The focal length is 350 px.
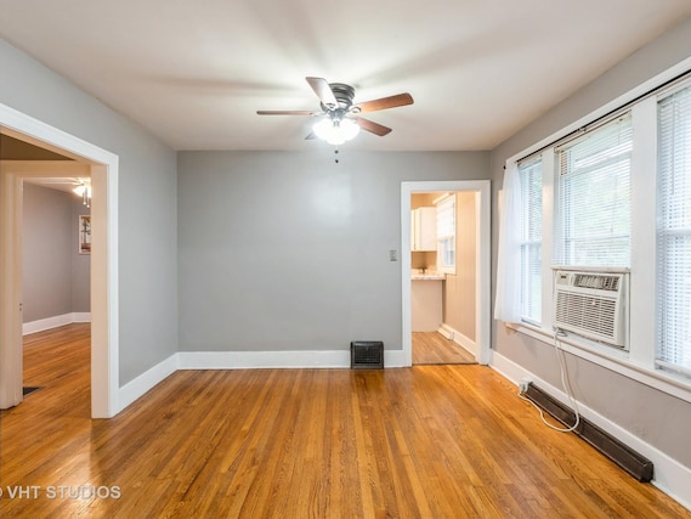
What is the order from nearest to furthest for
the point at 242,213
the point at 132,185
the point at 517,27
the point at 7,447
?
1. the point at 517,27
2. the point at 7,447
3. the point at 132,185
4. the point at 242,213

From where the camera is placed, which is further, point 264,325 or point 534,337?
point 264,325

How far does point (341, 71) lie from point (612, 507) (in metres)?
2.99

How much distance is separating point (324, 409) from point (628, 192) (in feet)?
9.03

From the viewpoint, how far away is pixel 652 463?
2.10 meters

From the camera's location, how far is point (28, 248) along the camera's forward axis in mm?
6123

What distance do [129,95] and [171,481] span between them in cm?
275

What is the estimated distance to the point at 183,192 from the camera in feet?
13.6

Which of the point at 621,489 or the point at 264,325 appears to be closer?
the point at 621,489

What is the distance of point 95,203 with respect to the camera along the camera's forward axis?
9.40 feet

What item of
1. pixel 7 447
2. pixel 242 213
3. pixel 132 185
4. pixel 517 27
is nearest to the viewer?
pixel 517 27

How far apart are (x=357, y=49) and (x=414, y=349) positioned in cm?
391

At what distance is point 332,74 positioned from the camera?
7.93ft

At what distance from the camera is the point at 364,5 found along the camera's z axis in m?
1.76

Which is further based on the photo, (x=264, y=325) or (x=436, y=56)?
(x=264, y=325)

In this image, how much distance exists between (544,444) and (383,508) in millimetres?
1377

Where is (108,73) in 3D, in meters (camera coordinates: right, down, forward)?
(-1.62, -1.27, 2.36)

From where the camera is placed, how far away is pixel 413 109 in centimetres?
304

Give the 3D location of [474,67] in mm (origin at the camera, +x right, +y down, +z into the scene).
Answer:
(856, -1280, 2370)

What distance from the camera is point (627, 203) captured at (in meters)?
2.34

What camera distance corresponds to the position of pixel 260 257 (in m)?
4.18

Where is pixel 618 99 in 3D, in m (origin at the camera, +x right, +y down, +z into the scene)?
(1.78, -1.04, 2.34)

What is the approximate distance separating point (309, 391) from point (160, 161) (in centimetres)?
290
